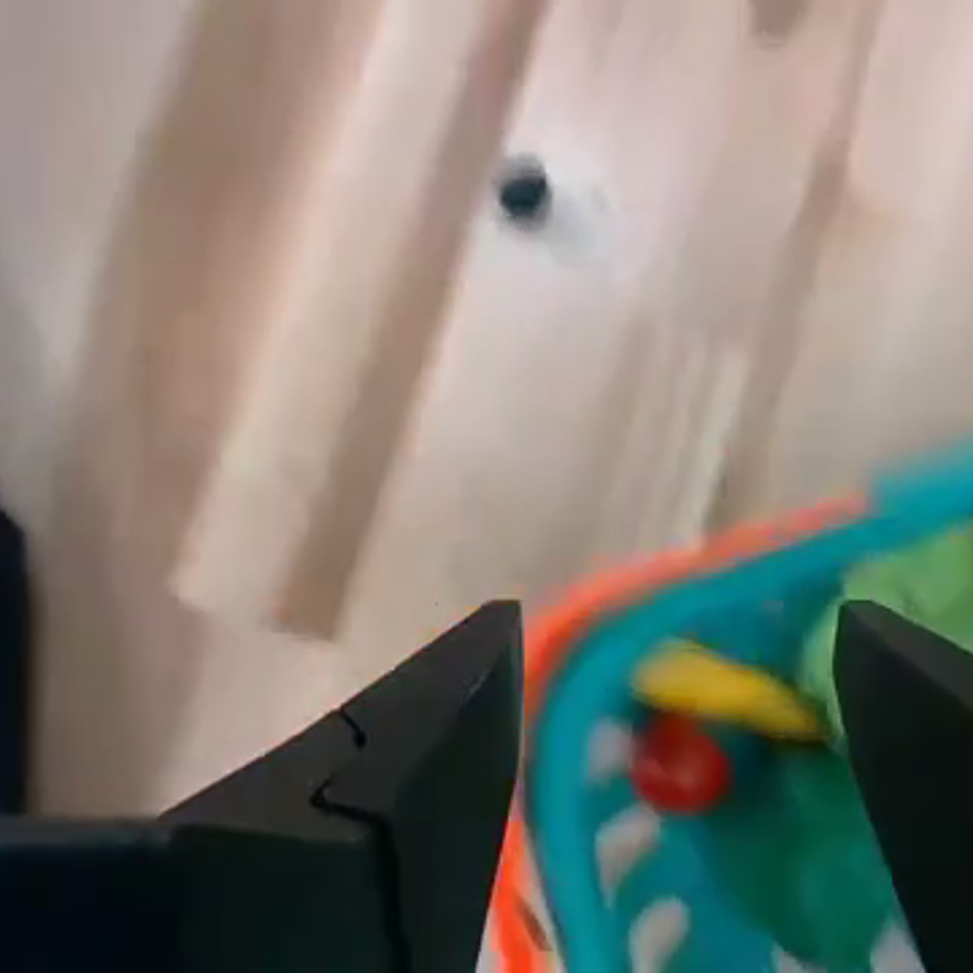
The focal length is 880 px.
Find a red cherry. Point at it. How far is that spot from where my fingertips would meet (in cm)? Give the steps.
Where the fingertips would meet: at (697, 646), depth ≈ 11.0 cm
Red cherry: at (679, 771), depth ≈ 24.8 cm
Forward = object depth − fingertip depth = 24.8 − 11.0 = 13.8 cm
Right of the fingertips ≈ 0.8 cm
Down from the fingertips ≈ 6.0 cm
Straight-line distance = √(forward² + right² + down²) = √(13.8² + 0.8² + 6.0²) = 15.1 cm
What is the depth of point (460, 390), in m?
0.244
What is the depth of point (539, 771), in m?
0.154
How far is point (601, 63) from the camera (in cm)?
25.3
